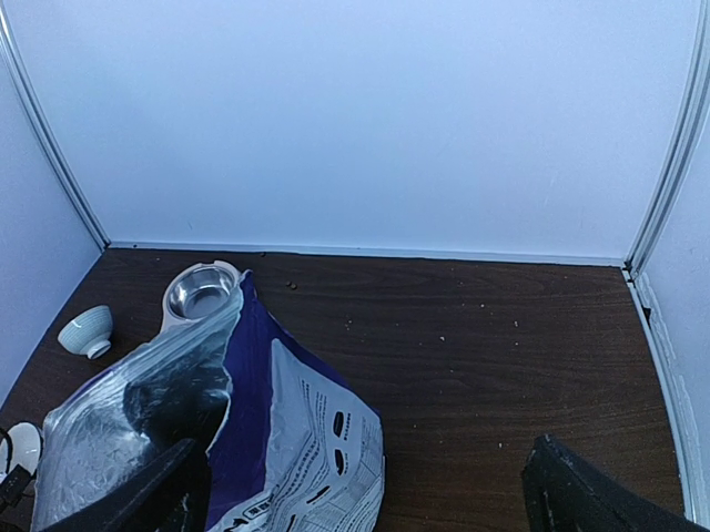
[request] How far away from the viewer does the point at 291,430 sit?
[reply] About 18.0 cm.
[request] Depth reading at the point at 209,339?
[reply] Roughly 18.3 cm.
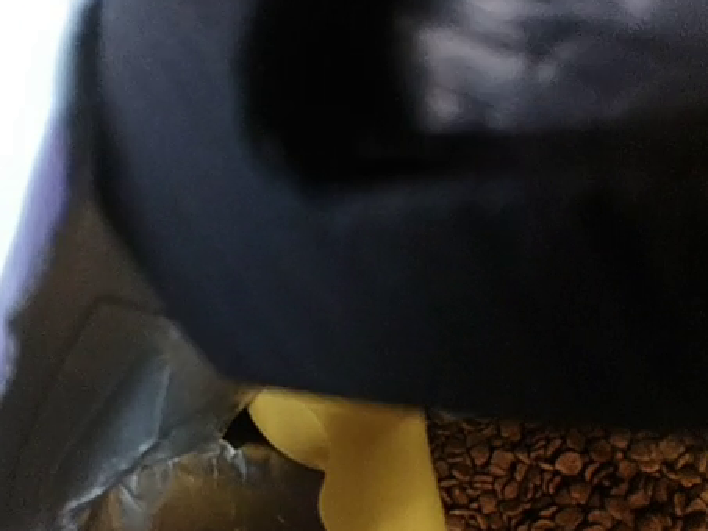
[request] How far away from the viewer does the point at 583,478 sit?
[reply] About 20.1 cm.
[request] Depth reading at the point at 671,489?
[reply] Roughly 18.1 cm.
